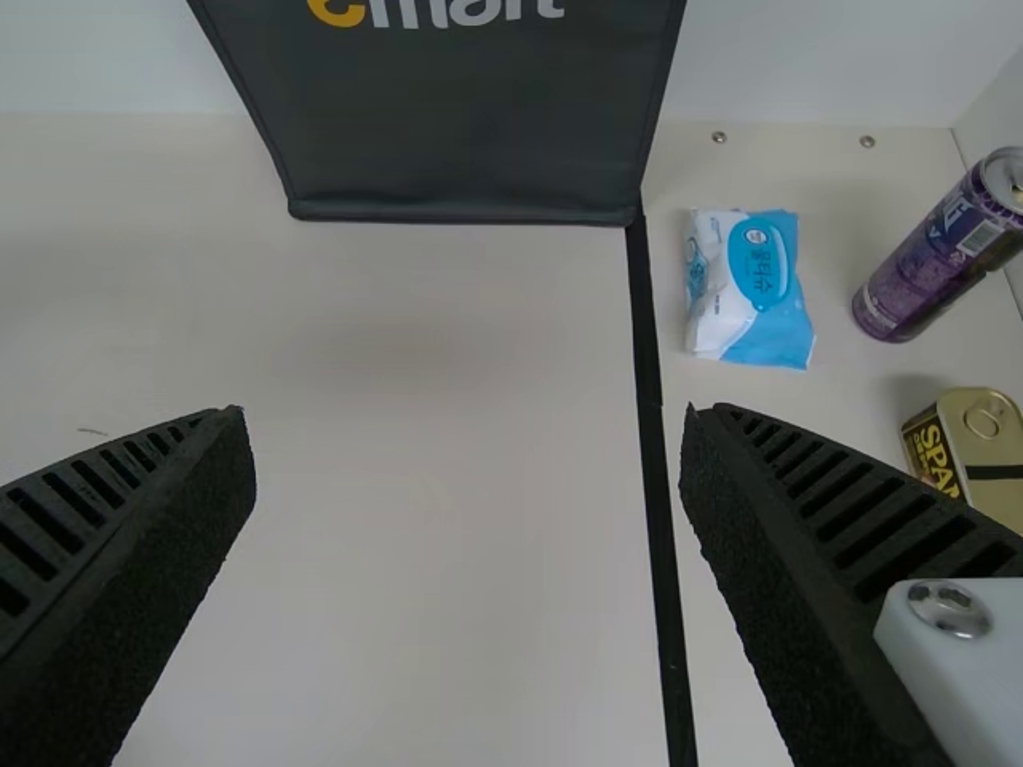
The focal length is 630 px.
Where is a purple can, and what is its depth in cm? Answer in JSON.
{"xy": [967, 238], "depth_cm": 38.9}
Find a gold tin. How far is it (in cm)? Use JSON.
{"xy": [964, 443], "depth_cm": 41.4}
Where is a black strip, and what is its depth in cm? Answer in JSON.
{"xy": [680, 727], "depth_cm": 38.2}
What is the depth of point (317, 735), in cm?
37.6
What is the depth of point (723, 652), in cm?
40.1
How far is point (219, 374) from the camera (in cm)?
47.4
